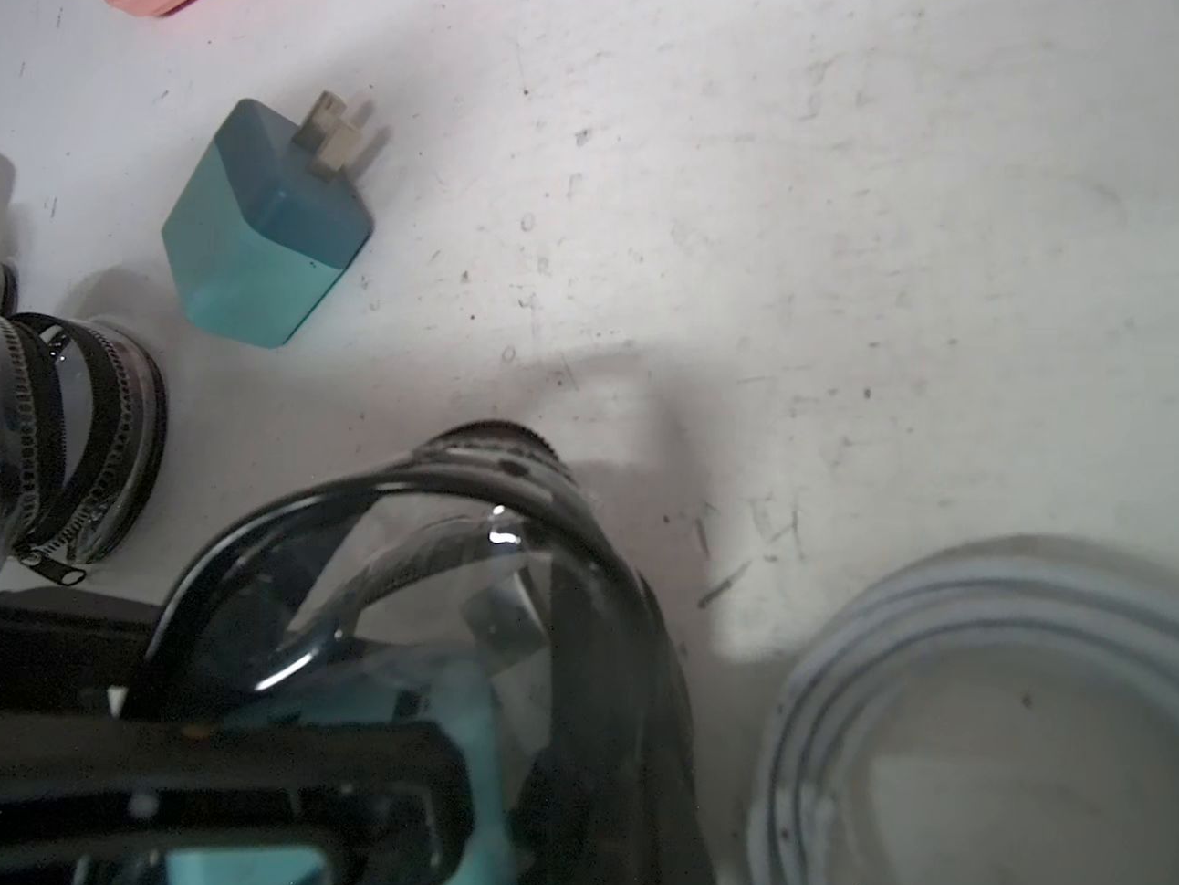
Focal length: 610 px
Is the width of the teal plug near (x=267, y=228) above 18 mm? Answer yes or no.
yes

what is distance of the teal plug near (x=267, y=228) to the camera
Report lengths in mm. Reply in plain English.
146 mm from the camera.

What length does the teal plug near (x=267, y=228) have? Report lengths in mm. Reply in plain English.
Somewhere around 65 mm.

